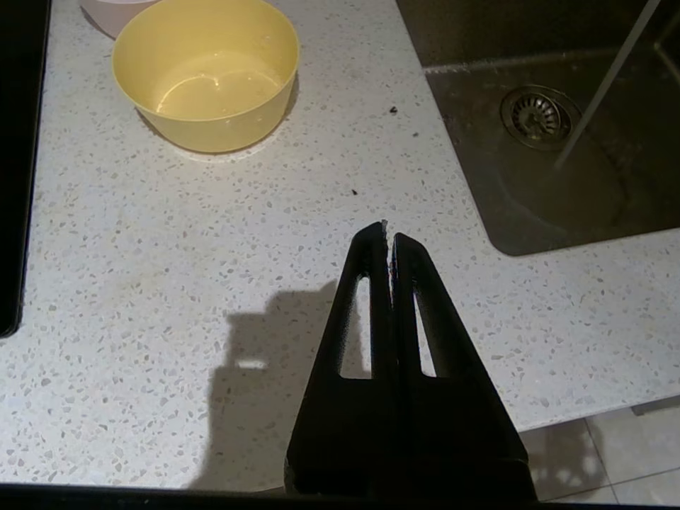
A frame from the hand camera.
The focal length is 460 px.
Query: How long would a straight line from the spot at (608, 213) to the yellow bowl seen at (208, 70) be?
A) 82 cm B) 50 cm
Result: B)
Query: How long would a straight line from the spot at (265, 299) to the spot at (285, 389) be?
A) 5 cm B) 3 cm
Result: A)
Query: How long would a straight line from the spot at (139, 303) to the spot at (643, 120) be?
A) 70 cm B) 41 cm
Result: A)
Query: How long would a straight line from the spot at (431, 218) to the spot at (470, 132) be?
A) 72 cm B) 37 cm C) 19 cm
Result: B)
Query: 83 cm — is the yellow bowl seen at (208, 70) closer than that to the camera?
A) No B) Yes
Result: B)
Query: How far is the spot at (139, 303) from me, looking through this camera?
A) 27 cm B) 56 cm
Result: A)
